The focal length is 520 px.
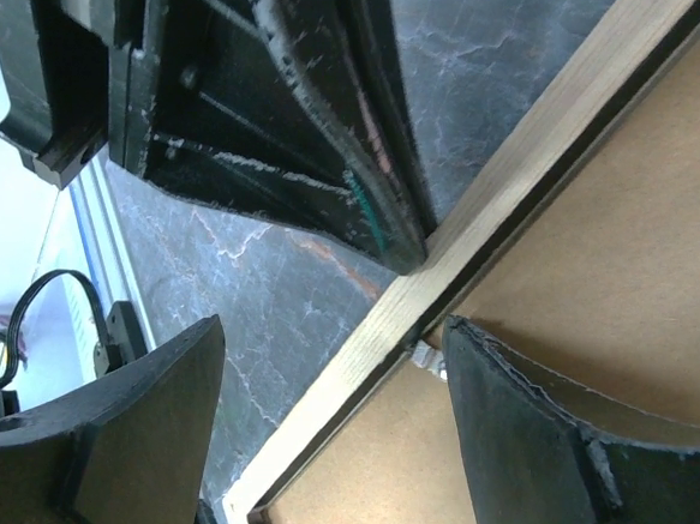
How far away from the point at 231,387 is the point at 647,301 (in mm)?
203

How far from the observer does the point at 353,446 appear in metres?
0.18

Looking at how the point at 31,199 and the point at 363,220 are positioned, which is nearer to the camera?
the point at 363,220

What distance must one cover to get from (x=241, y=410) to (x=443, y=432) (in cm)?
13.2

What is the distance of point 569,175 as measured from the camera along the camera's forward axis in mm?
130

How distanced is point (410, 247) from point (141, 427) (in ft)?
0.27

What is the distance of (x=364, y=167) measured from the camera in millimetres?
115

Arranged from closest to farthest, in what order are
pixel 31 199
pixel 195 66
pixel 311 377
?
pixel 195 66 → pixel 311 377 → pixel 31 199

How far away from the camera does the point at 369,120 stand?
112mm

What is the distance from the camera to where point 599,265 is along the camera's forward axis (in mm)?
126

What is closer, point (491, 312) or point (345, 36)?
point (345, 36)

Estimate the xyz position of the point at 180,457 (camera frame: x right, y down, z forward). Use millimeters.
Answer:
(-35, 41, 106)

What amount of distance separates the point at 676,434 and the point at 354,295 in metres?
0.14

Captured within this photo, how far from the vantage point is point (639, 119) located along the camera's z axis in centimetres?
12.1

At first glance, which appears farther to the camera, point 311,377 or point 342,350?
point 311,377

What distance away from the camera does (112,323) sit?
0.37 metres

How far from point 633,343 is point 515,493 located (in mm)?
51

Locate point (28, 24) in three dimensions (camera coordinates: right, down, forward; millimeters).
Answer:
(-52, -39, 83)

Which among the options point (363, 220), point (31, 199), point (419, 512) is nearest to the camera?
point (363, 220)

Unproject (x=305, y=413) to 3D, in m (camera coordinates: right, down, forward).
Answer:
(-0.016, 0.055, 0.187)

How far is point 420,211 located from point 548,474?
0.08 meters

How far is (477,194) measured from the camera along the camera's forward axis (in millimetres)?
140

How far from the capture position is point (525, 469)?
8.6cm
